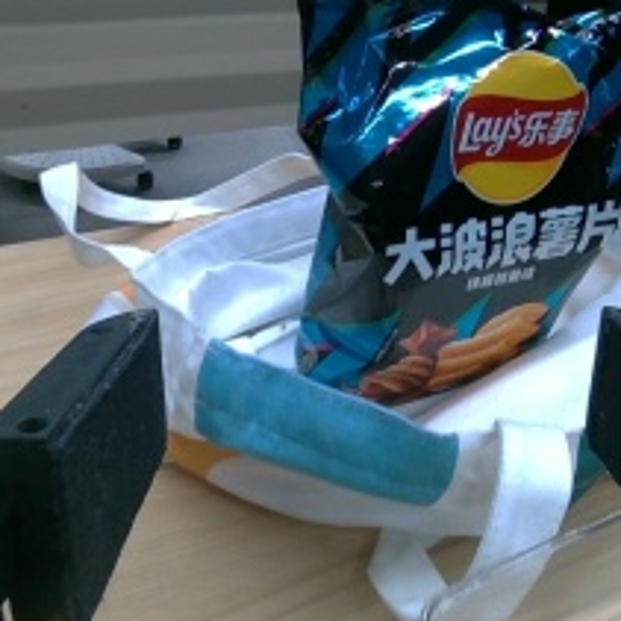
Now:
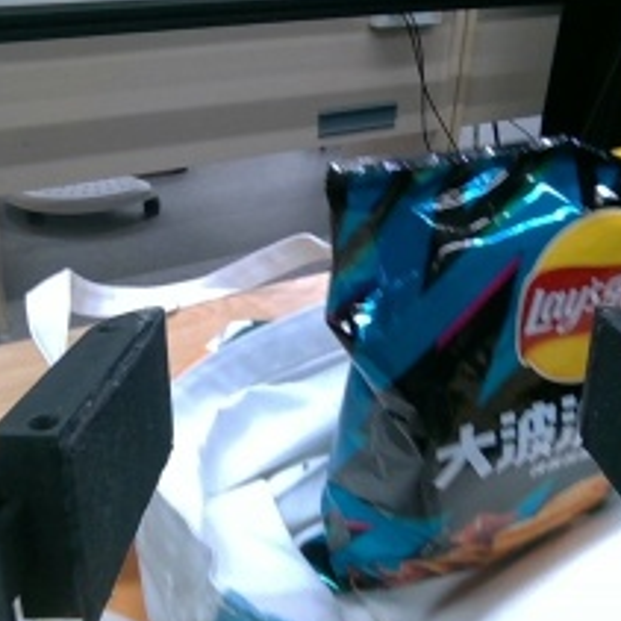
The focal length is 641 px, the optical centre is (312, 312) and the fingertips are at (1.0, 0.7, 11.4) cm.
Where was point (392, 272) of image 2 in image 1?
[352, 89]
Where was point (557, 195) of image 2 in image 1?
[486, 35]
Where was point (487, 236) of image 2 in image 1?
[429, 62]
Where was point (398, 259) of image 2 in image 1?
[356, 77]
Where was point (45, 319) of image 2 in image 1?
[59, 191]
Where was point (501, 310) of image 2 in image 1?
[439, 127]
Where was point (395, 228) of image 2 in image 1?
[354, 49]
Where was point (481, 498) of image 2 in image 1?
[424, 303]
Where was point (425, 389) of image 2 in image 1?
[375, 189]
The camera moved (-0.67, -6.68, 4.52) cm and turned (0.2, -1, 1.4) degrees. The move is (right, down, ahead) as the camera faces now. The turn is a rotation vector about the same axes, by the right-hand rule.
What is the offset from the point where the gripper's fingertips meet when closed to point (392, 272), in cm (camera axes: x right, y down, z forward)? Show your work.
Match in image 1: (352, 89)
Lens distortion: small
Without the rotation = (352, 89) rotated by (-0.2, 1, -1.4) degrees = (358, 90)
Parallax in y = 90 - 272 = -182 px
Pixels from centre = 90 - 312 = -222 px
Depth = (focal length × move down - pixels from centre × move ahead) / parallax = (641 × (-6.68) - (-222) × 4.52) / (-182) = (-4281.88 - (-1003.44)) / (-182) = -3278.44 / (-182) = 18.0 cm
Right of the camera = (x - centre x) × depth / focal length = (392 - 312) × 18.0 / 641 = 2.2 cm
Down from the camera = (y - centre y) × depth / focal length = (272 - 312) × 18.0 / 641 = -1.1 cm
Offset = (right, down, depth) - fingertips = (2.2, -1.1, 18.0) - (1.0, 0.7, 11.4) = (1.2, -1.8, 6.6) cm
Is that point where the fingertips would close? no
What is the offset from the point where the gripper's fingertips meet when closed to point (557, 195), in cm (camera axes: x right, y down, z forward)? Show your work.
Match in image 1: (486, 35)
Lens distortion: small
Without the rotation = (486, 35) rotated by (-0.2, 1, -1.4) degrees = (491, 32)
Parallax in y = 32 - 195 = -163 px
Pixels from centre = 32 - 312 = -280 px
Depth = (focal length × move down - pixels from centre × move ahead) / parallax = (641 × (-6.68) - (-280) × 4.52) / (-163) = (-4281.88 - (-1265.6)) / (-163) = -3016.28 / (-163) = 18.5 cm
Right of the camera = (x - centre x) × depth / focal length = (557 - 312) × 18.5 / 641 = 7.1 cm
Down from the camera = (y - centre y) × depth / focal length = (195 - 312) × 18.5 / 641 = -3.4 cm
Offset = (right, down, depth) - fingertips = (7.1, -3.4, 18.5) - (1.0, 0.7, 11.4) = (6.1, -4.1, 7.1) cm
Is that point where the fingertips would close? no
